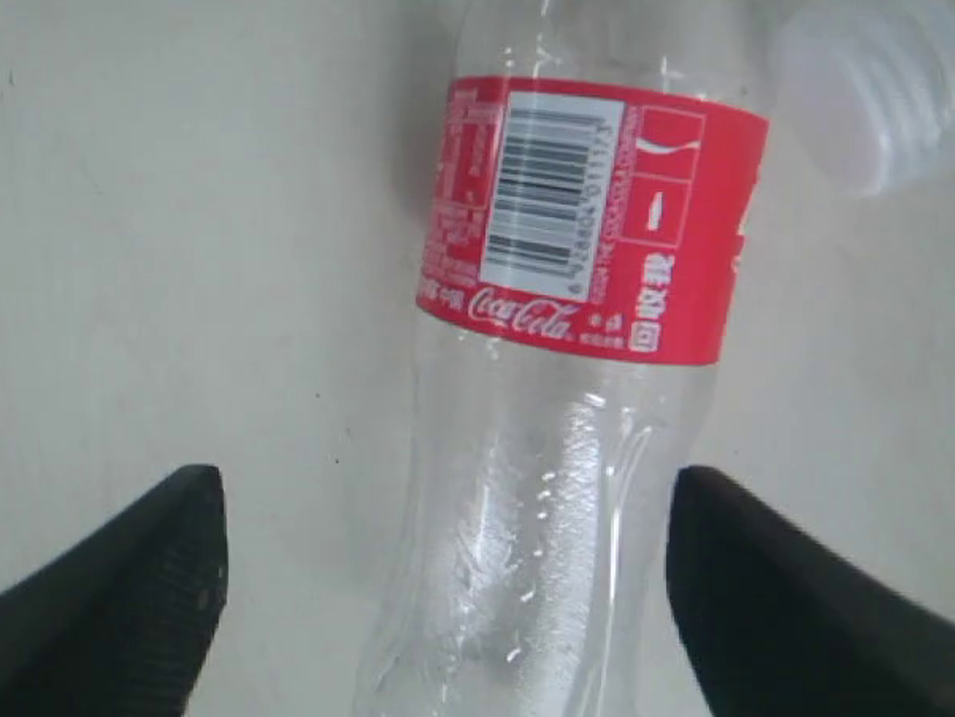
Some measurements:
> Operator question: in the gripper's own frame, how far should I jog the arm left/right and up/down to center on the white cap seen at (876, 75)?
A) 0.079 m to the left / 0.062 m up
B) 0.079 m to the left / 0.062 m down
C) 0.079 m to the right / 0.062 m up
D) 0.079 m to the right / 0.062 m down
C
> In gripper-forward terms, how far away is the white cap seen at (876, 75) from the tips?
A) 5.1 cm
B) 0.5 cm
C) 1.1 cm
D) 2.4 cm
A
